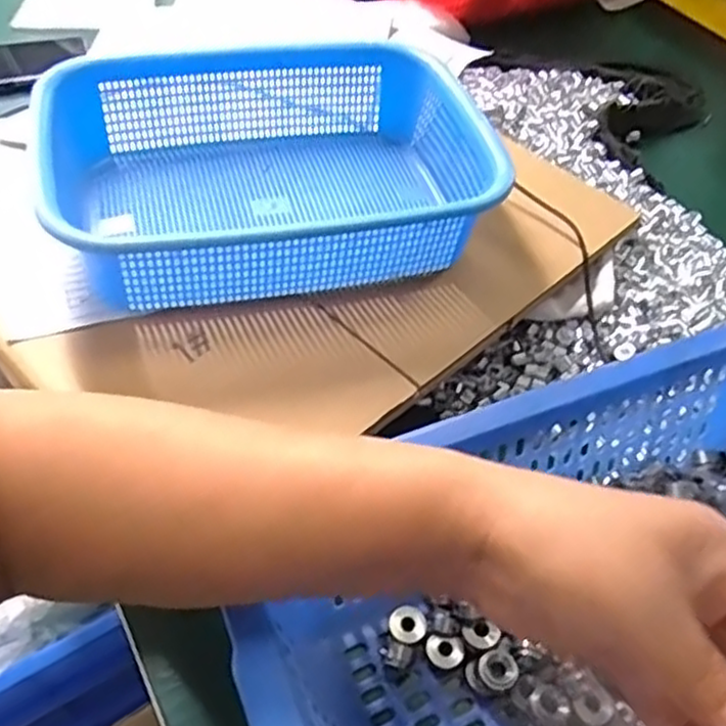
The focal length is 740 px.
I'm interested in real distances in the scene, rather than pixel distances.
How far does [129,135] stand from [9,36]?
1.210 feet

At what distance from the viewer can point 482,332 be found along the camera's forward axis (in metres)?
0.466

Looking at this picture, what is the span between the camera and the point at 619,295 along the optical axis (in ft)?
1.739

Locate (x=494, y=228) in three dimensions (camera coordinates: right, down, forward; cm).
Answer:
(9.2, -9.5, 51.9)

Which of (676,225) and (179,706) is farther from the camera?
(676,225)

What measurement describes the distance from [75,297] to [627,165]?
0.470 meters

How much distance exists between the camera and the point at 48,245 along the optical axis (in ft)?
2.240

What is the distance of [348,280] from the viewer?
18.70 inches

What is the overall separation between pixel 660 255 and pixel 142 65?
40.5 cm

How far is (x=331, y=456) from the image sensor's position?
10.80 inches

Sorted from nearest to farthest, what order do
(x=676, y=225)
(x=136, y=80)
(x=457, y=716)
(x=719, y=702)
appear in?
(x=719, y=702) < (x=457, y=716) < (x=136, y=80) < (x=676, y=225)

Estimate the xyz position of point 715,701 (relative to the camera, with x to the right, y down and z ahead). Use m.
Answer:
(0.112, 0.108, 0.235)

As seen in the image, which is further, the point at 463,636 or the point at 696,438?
the point at 696,438

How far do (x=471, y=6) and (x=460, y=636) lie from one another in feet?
2.158

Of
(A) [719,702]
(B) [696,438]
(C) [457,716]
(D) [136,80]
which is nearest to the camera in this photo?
(A) [719,702]

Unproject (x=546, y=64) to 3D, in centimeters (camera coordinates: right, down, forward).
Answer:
(18.9, -30.7, 76.0)

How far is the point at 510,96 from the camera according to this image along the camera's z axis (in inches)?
27.92

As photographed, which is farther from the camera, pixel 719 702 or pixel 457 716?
pixel 457 716

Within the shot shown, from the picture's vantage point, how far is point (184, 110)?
54.3cm

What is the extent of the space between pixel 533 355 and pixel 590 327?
46 millimetres

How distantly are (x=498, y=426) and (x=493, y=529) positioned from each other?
0.122m

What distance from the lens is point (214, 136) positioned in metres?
0.565

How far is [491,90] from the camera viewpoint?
718 mm
